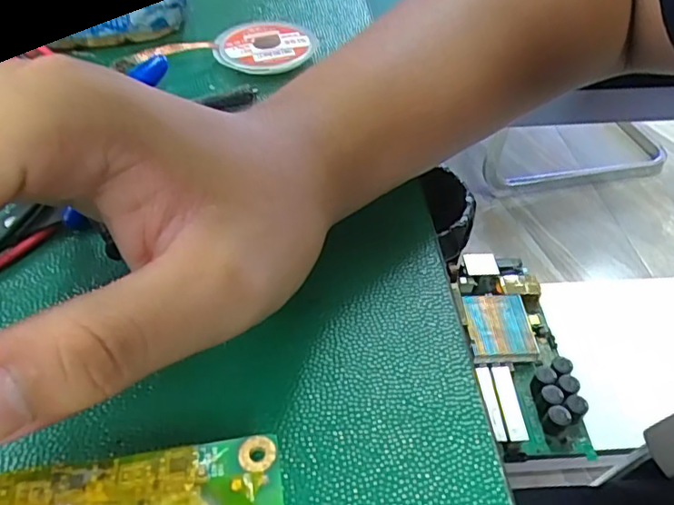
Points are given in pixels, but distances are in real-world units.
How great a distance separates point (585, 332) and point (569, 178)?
657 mm

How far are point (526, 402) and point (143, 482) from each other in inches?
30.43

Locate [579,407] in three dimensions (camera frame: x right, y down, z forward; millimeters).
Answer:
(329, 210, 763)

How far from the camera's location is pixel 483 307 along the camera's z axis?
879 millimetres

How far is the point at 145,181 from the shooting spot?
124 millimetres

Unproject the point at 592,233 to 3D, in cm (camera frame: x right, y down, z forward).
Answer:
(61.9, -4.5, 136.0)

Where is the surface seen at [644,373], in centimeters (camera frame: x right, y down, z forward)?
(46.1, 18.2, 84.3)

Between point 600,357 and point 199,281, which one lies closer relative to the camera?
point 199,281

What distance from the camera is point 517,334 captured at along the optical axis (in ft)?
2.769

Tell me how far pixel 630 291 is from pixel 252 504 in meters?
0.964

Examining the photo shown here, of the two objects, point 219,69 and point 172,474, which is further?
point 219,69

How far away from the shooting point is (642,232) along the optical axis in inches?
54.07

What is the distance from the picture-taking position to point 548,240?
4.328 ft

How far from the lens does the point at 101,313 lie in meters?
0.111

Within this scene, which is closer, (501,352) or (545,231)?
(501,352)

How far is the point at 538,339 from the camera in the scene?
2.870ft

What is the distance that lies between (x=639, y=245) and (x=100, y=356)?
4.769 ft

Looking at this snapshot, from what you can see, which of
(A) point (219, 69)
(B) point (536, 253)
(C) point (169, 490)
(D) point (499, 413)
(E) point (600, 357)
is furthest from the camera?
(B) point (536, 253)

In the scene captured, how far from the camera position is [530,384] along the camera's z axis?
32.00 inches

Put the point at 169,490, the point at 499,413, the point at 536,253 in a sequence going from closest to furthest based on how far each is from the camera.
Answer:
the point at 169,490, the point at 499,413, the point at 536,253

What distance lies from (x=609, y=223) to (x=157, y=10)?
133.0 cm

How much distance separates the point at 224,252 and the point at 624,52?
0.257 m

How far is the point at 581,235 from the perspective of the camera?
4.436 feet
